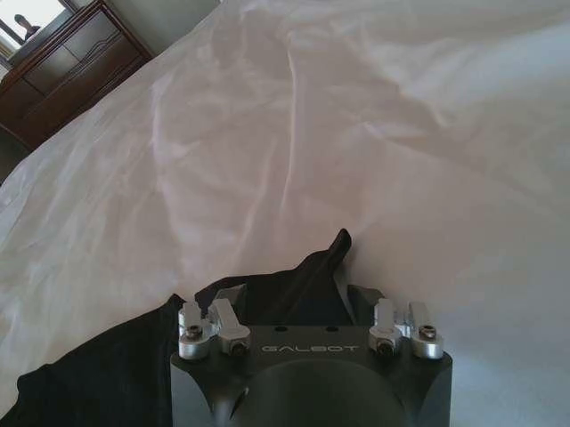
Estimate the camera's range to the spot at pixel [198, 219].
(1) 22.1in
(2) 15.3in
2
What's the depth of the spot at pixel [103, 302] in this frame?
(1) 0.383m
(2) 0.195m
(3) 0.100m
1
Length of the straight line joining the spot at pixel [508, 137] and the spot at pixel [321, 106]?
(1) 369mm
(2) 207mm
2
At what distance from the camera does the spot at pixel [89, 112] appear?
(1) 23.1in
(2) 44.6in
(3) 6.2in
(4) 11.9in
2
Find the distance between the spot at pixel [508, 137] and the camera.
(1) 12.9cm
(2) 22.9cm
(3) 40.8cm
2
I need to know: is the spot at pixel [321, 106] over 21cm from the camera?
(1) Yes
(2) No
1
